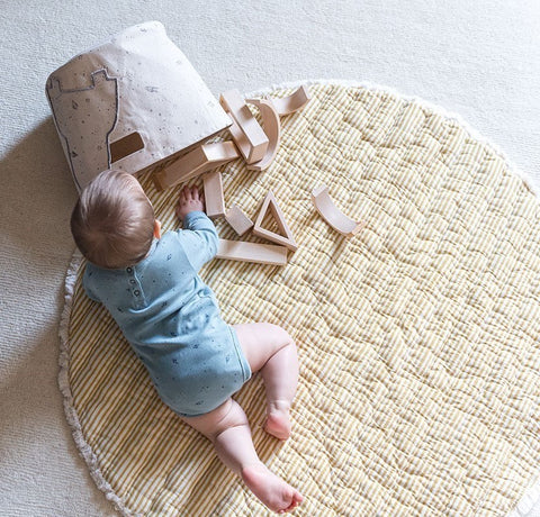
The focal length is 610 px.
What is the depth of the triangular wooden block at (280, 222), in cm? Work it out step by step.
Opposite edges: (267, 192), (294, 251)
Physical span ~ 13.4 cm
Span in pixels = sqrt((294 - 267)**2 + (251 - 192)**2) = 65 px
Distance = focal length * physical span / span in pixels = 610 * 13.4 / 65 = 125.8 cm
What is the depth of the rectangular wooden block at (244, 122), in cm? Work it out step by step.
Opposite edges: (223, 93), (262, 159)
Physical span ~ 16.2 cm
Span in pixels = sqrt((262 - 223)**2 + (159 - 93)**2) = 77 px
Distance = focal length * physical span / span in pixels = 610 * 16.2 / 77 = 128.3 cm
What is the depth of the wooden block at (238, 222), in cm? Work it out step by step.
Opposite edges: (227, 208), (246, 232)
Physical span ~ 6.3 cm
Span in pixels = sqrt((246 - 227)**2 + (232 - 208)**2) = 31 px
Distance = focal length * physical span / span in pixels = 610 * 6.3 / 31 = 124.0 cm
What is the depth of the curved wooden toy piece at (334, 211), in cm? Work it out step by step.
Opposite edges: (312, 191), (356, 234)
Physical span ~ 12.7 cm
Span in pixels = sqrt((356 - 312)**2 + (234 - 191)**2) = 62 px
Distance = focal length * physical span / span in pixels = 610 * 12.7 / 62 = 125.0 cm
